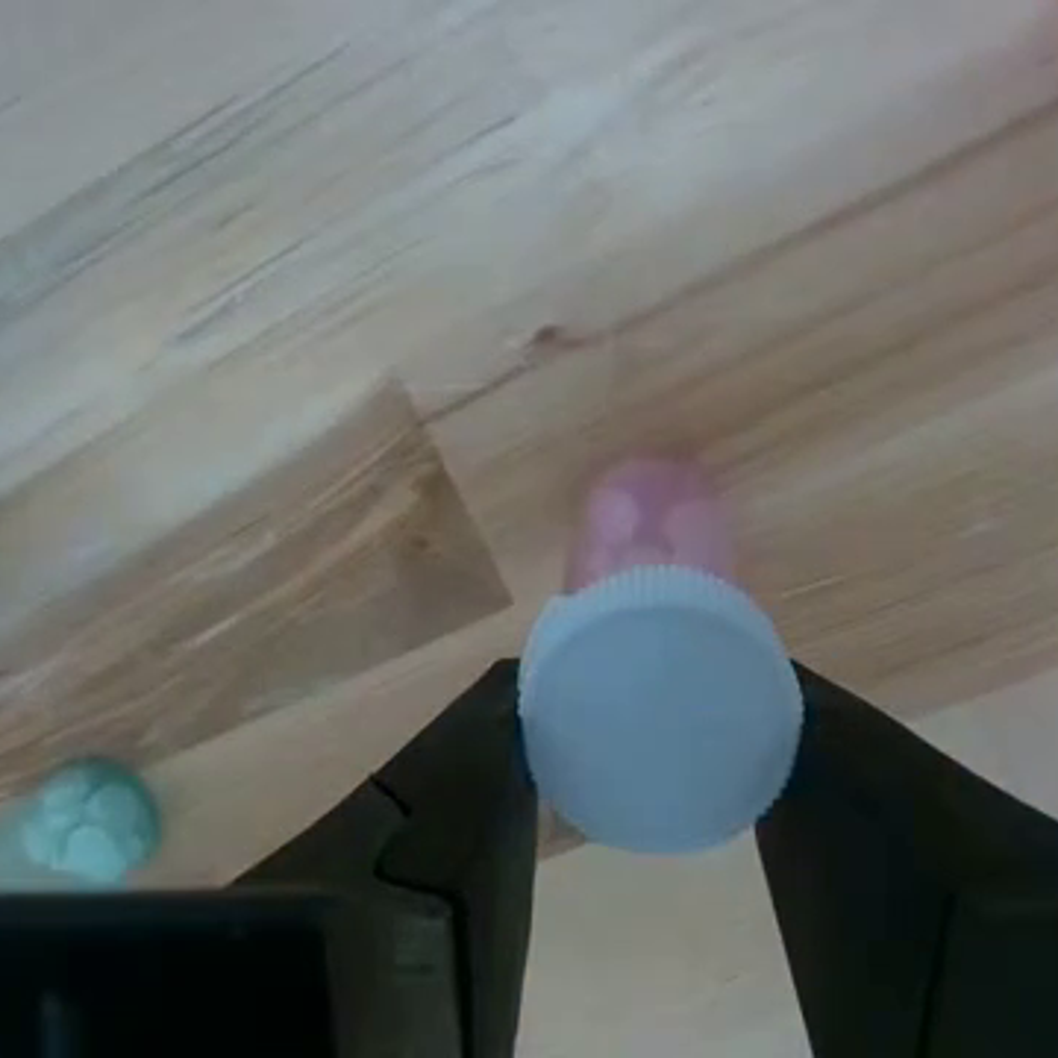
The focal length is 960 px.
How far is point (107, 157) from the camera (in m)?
0.145
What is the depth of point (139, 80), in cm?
14.2
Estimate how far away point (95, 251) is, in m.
0.149
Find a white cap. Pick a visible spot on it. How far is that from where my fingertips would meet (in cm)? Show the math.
Where the fingertips would meet: at (635, 705), depth ≈ 11.0 cm
White cap: at (659, 686), depth ≈ 8.6 cm
Forward = object depth - fingertip depth = 8.6 - 11.0 = -2.4 cm
Right of the fingertips ≈ 0.0 cm
Down from the fingertips ≈ -0.6 cm
Total distance = √(forward² + right² + down²) = √((-2.4)² + 0.0² + (-0.6)²) = 2.5 cm
